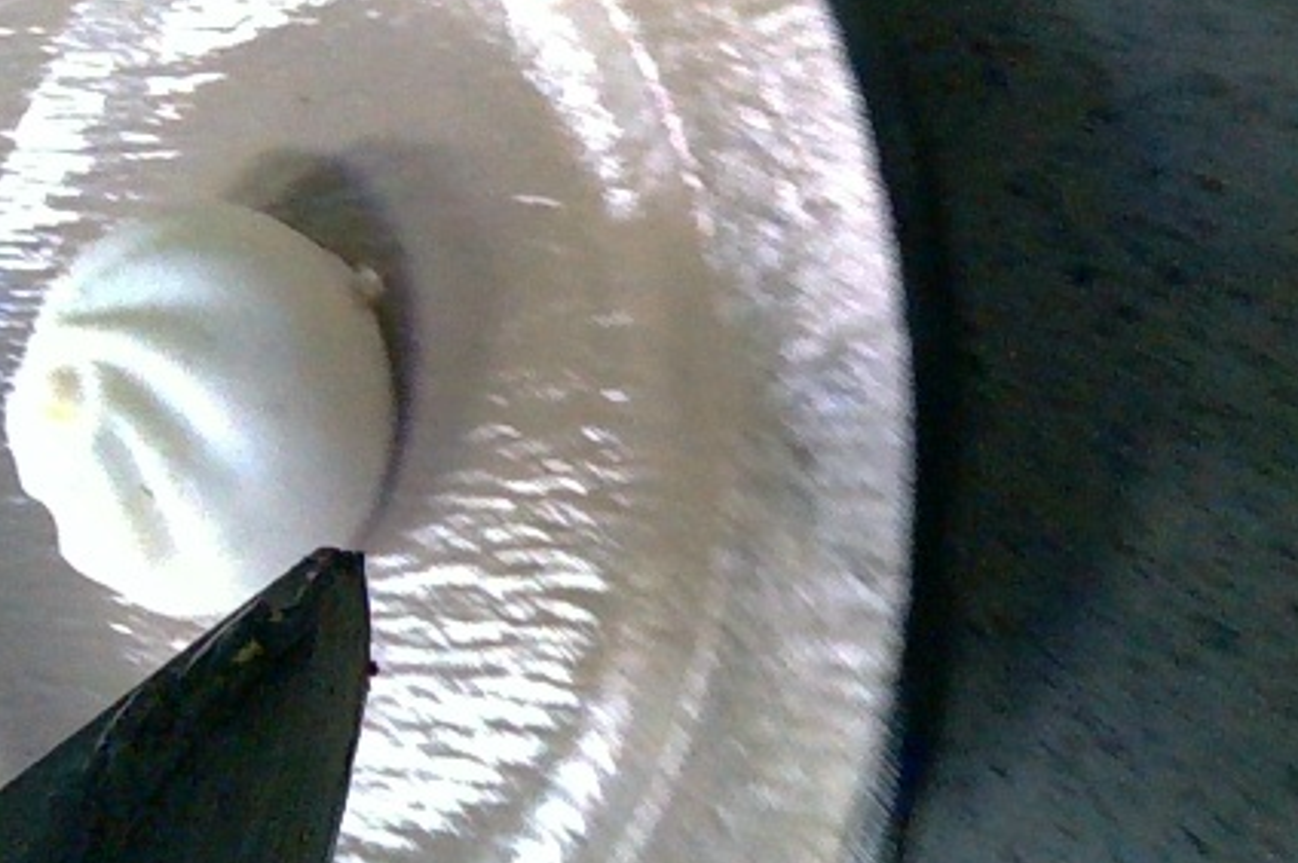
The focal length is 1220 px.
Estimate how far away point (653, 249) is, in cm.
14.0
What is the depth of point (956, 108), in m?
0.142
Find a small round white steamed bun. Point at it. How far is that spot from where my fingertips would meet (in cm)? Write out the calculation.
Where the fingertips would meet: at (828, 591), depth ≈ 10.0 cm
Small round white steamed bun: at (197, 411), depth ≈ 15.3 cm
Ahead = object depth - fingertip depth = 15.3 - 10.0 = 5.3 cm
Right of the fingertips ≈ -7.5 cm
Down from the fingertips ≈ -1.1 cm
Total distance = √(ahead² + right² + down²) = √(5.3² + (-7.5)² + (-1.1)²) = 9.2 cm
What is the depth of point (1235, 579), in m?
0.123
